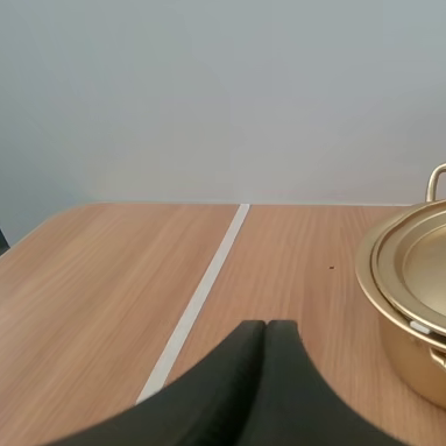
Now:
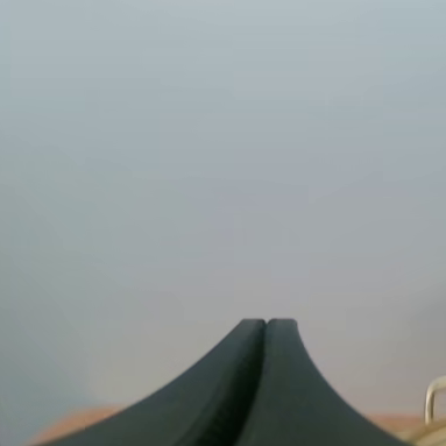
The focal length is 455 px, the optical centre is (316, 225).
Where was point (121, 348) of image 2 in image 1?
[107, 146]
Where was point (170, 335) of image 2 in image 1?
[157, 130]
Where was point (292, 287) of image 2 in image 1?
[286, 71]
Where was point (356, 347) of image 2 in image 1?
[356, 139]
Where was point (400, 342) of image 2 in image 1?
[402, 134]
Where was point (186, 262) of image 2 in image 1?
[165, 44]
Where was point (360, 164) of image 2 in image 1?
out of view
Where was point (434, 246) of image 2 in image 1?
out of view
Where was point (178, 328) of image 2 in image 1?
[165, 122]
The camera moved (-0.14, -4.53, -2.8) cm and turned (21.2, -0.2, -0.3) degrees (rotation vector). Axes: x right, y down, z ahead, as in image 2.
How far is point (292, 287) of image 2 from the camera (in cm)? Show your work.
In image 1: (286, 71)
Lens distortion: small
Without the rotation = (286, 71) rotated by (-21.2, 0.2, 0.3) degrees = (289, 245)
Shift in y = 245 − 287 = -42 px
Pixels from centre = 245 − 225 = 20 px
Depth = (focal length × move down − pixels from centre × move ahead) ÷ shift = (455 × (-4.53) − 20 × (-2.8)) ÷ (-42) = (-2061.15 − (-56)) ÷ (-42) = -2005.15 ÷ (-42) = 47.7 cm
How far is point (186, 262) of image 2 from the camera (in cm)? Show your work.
In image 1: (165, 44)
Lens distortion: small
Without the rotation = (165, 44) rotated by (-21.2, 0.2, 0.3) degrees = (178, 220)
Shift in y = 220 − 262 = -42 px
Pixels from centre = 220 − 225 = -5 px
Depth = (focal length × move down − pixels from centre × move ahead) ÷ shift = (455 × (-4.53) − (-5) × (-2.8)) ÷ (-42) = (-2061.15 − 14) ÷ (-42) = -2075.15 ÷ (-42) = 49.4 cm
